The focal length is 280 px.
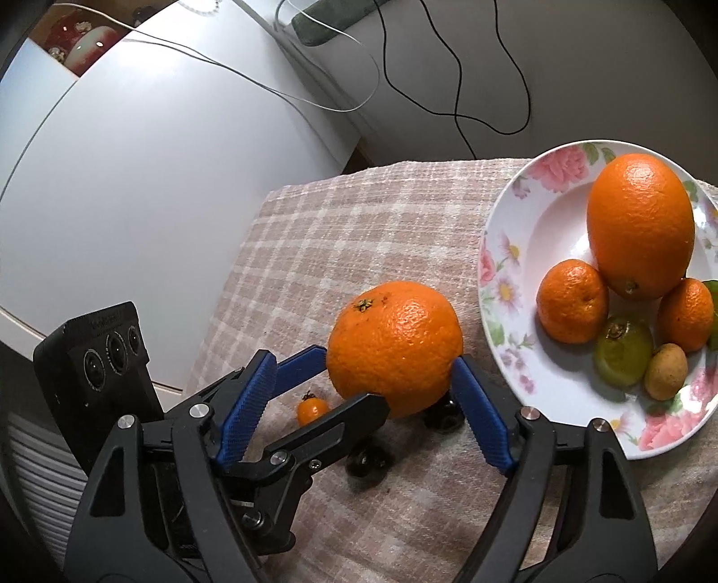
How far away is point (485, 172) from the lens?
0.649ft

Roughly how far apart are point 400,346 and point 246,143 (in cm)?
42.3

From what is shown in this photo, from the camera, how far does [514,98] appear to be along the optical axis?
0.337 m

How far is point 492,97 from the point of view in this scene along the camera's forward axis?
1.148 ft

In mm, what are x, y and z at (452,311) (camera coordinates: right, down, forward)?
(45, 14, 133)

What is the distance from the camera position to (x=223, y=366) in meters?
0.278

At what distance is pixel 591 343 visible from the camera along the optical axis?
10.3 centimetres

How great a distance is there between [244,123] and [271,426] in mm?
436

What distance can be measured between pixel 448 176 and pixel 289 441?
223 millimetres

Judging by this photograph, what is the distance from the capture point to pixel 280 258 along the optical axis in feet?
0.984

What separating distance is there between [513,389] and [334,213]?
0.770ft

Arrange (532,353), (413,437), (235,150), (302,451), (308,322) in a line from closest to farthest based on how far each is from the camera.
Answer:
1. (302,451)
2. (532,353)
3. (413,437)
4. (308,322)
5. (235,150)

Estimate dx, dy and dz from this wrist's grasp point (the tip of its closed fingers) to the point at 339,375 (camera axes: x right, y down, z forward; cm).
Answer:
(-1.1, 0.8, -0.1)

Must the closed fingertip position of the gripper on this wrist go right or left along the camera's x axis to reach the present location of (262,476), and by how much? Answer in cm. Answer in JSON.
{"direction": "left", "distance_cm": 3.6}

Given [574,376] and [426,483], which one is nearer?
[574,376]

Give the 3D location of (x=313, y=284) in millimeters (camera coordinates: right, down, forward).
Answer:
(-43, 2, 252)

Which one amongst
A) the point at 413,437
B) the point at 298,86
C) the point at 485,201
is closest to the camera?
the point at 413,437

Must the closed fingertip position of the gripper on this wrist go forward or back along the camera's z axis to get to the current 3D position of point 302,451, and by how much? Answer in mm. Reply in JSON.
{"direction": "back", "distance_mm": 41}

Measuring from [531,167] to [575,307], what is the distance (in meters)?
0.093

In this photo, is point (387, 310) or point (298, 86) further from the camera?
point (298, 86)

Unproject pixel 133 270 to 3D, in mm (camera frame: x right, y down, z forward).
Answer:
(-306, -17, 280)

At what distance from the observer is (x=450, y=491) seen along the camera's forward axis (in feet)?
0.383

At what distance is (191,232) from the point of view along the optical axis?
13.51 inches

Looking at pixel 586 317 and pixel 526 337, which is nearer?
pixel 586 317

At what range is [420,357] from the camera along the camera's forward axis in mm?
114

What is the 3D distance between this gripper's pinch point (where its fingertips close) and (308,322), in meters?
0.115

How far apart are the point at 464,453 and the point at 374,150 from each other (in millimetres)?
635
